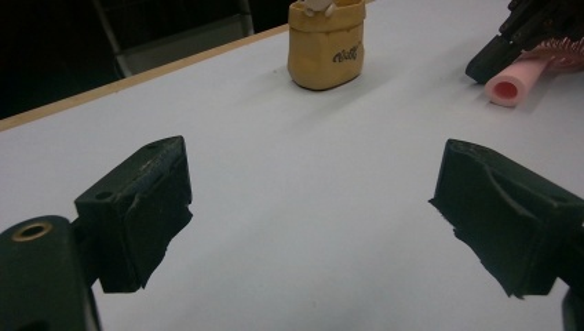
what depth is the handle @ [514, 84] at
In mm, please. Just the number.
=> 257
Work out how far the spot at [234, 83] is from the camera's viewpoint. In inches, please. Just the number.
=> 14.1
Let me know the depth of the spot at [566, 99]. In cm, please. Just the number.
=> 26.1
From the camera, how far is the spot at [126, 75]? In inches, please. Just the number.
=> 59.0
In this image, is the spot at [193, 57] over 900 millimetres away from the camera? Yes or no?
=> no
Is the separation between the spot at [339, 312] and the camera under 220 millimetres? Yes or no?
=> yes
